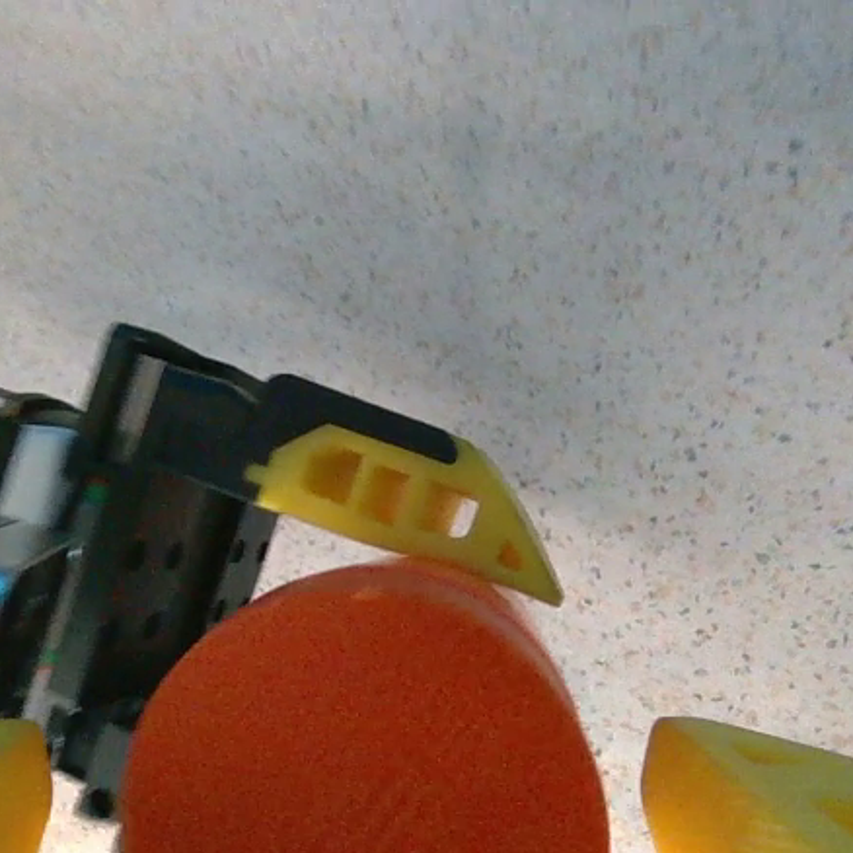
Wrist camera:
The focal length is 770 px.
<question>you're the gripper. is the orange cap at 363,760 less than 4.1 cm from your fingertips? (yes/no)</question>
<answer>Yes</answer>
